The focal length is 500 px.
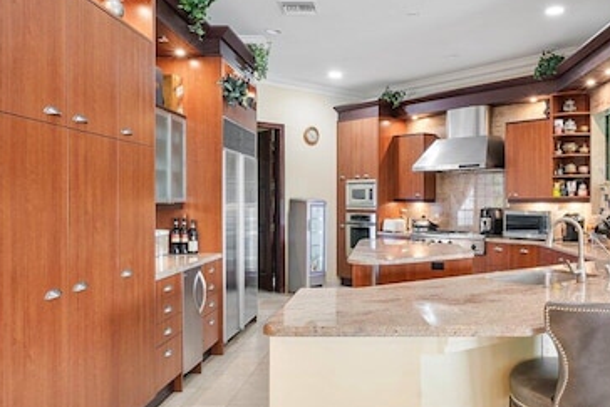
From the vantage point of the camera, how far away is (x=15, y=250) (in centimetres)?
210

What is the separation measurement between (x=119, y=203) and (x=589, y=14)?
4.14 meters

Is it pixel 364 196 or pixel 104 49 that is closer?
pixel 104 49

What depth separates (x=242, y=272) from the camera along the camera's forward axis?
16.4 feet

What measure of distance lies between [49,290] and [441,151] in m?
5.08

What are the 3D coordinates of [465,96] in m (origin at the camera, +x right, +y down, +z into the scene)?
(2.08, -1.39, 6.26)

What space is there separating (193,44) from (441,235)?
3.71 meters

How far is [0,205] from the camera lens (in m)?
2.02

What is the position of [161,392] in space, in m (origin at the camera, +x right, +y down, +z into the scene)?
(-0.92, 1.26, 3.57)

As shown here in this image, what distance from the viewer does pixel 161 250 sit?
4.11 meters

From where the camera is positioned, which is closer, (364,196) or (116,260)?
(116,260)

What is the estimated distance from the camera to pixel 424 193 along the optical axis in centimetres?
681

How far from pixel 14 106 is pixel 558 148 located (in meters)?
5.08

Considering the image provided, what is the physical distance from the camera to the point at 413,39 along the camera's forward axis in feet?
17.2

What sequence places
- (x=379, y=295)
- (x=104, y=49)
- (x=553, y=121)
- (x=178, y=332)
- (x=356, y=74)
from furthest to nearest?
(x=356, y=74) → (x=553, y=121) → (x=178, y=332) → (x=104, y=49) → (x=379, y=295)

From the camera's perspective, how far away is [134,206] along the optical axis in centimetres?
303

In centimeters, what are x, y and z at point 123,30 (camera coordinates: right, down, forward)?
(-95, -93, 290)

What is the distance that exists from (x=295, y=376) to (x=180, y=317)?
2015mm

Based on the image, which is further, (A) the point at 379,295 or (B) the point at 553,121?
(B) the point at 553,121

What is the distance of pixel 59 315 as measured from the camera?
2354 mm

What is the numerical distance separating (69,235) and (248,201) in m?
2.83

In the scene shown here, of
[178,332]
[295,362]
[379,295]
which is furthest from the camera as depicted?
[178,332]

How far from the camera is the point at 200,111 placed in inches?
176
